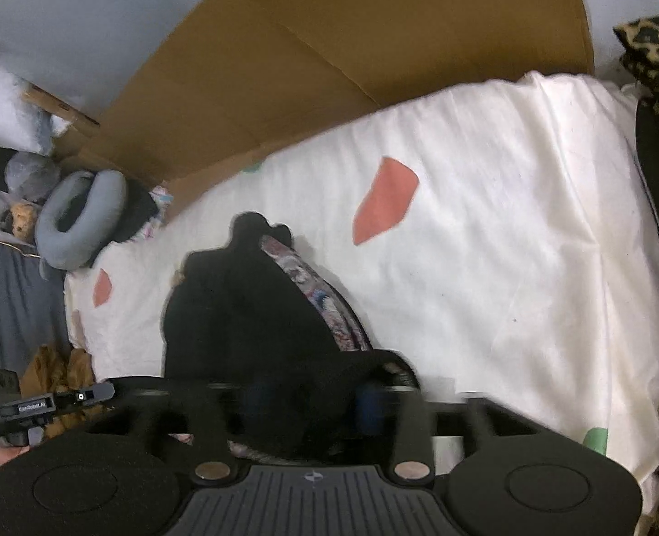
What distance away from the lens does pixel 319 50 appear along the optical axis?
275mm

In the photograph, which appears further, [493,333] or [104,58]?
[104,58]

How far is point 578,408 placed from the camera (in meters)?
0.128

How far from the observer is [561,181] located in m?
0.168

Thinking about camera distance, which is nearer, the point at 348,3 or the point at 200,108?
the point at 348,3

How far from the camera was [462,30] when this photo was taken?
207 mm

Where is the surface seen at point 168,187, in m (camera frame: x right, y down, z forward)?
(-0.351, -0.182, 0.676)

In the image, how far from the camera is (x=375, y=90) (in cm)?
31.2

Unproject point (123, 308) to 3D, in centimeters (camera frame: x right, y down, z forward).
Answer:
(-36.2, 6.7, 51.8)

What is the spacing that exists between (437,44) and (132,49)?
0.432 metres

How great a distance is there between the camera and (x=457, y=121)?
0.239 m

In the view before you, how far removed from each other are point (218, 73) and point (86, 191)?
0.524 meters

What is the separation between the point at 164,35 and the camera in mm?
344

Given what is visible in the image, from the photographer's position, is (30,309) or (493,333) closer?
(493,333)

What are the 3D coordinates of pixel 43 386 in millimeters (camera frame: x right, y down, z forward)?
(-653, 256, 531)

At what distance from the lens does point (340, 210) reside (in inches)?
11.77

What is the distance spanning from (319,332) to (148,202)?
1.944ft

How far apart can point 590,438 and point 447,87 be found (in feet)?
0.989

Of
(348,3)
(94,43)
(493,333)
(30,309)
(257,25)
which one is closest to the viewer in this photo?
(493,333)

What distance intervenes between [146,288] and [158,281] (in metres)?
0.045

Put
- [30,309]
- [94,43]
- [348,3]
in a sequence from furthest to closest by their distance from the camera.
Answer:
1. [30,309]
2. [94,43]
3. [348,3]

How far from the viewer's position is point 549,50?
7.40 inches

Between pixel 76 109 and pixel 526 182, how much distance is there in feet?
2.603
